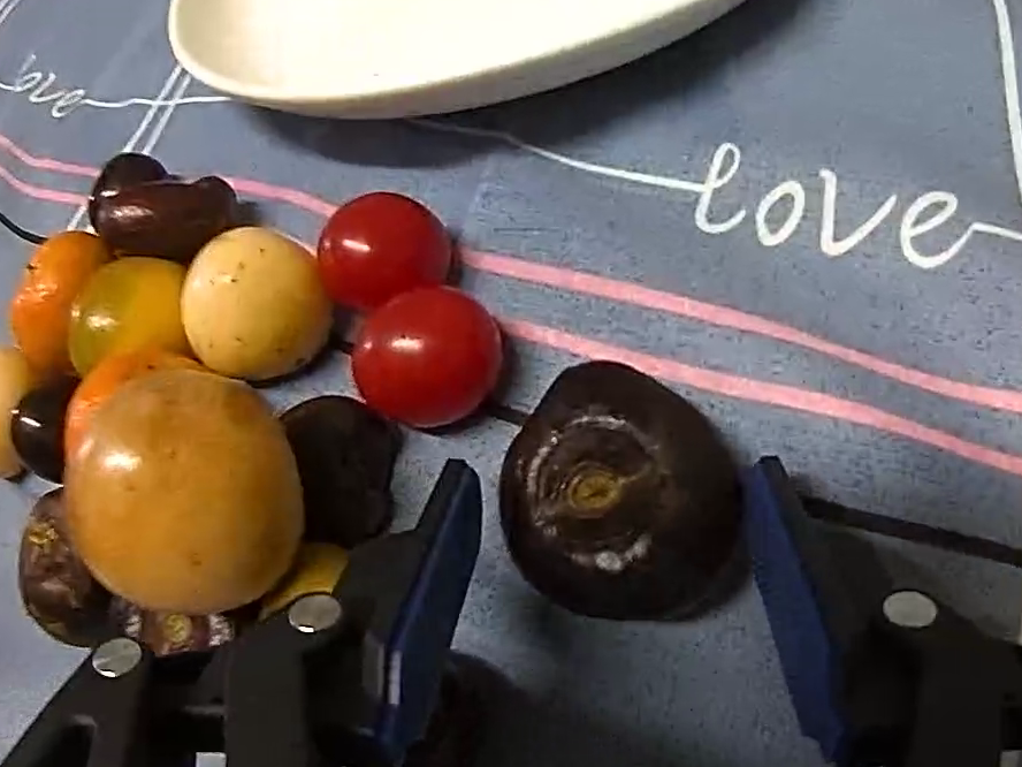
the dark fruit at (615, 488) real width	4 cm
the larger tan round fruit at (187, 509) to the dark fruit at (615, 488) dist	7 cm
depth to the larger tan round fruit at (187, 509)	9 cm
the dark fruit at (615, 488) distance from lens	11 cm
